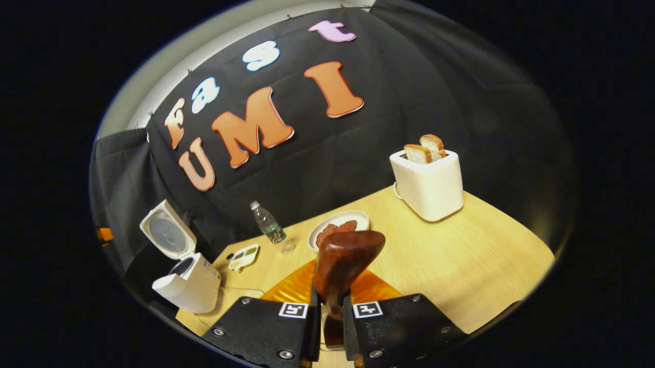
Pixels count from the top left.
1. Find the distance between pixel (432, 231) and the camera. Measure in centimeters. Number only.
30.9
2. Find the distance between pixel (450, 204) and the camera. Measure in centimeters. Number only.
29.5
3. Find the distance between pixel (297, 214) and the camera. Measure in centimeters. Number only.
78.1
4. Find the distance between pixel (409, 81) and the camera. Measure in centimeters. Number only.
50.0
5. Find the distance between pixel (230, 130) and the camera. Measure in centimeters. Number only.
61.8
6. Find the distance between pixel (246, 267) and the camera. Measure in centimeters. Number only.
50.9
